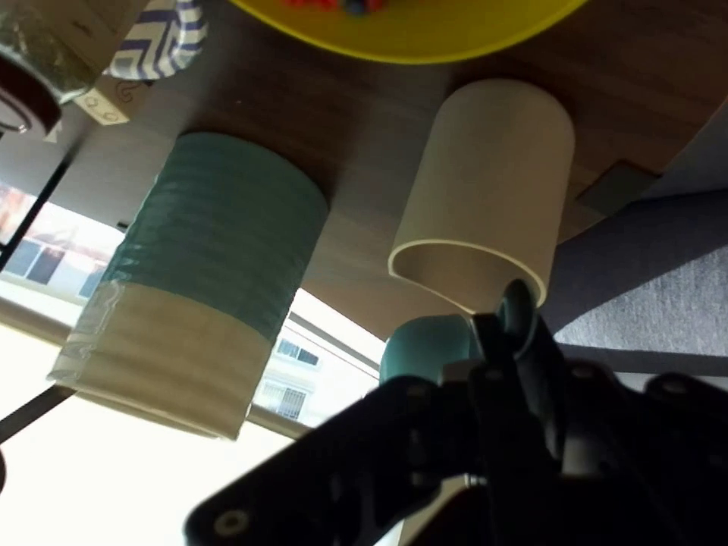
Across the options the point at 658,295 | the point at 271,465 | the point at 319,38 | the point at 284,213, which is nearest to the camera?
the point at 271,465

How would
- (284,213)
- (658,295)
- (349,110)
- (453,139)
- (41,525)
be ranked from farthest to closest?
(658,295), (41,525), (284,213), (349,110), (453,139)

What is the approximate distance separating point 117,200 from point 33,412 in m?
0.320

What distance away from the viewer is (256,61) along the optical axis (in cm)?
35.4

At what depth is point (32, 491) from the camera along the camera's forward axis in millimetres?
1175

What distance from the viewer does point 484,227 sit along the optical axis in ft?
0.824

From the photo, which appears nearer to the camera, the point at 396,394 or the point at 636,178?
the point at 396,394

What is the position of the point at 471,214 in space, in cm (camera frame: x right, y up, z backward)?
(5.0, 2.7, -25.5)

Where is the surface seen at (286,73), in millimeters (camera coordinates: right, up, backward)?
(-48, 125, -356)

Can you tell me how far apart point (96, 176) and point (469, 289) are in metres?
0.455

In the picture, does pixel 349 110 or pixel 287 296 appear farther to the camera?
pixel 287 296

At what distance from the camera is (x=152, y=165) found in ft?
1.769

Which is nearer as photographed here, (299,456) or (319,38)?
(299,456)

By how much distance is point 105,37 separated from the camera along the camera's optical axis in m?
0.267

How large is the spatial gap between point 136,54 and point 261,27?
7.1cm

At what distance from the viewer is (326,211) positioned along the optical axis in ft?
1.603

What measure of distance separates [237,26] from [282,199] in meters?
0.137

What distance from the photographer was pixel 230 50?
354 mm

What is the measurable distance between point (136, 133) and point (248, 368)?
229 mm

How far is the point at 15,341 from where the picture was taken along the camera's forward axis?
1.086 m

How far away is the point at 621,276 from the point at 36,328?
1360 mm

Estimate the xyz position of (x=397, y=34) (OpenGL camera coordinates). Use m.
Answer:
(0.014, 0.094, -0.218)

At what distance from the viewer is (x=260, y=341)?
426 mm
